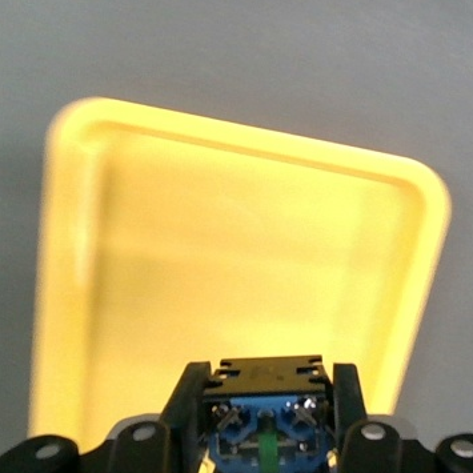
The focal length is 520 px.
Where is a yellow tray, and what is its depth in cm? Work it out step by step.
Position in the image: (205, 239)
Edges: (39, 263), (414, 334)
Apparent size = √((414 - 39)² + (334 - 263)²) = 382 px
Physical size ≈ 26.9 cm
Distance from the camera = focal length × physical size / apparent size = 520 × 26.9 / 382 = 36.6 cm
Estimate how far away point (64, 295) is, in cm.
36.5
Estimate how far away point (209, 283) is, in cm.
38.9
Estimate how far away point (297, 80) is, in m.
0.351
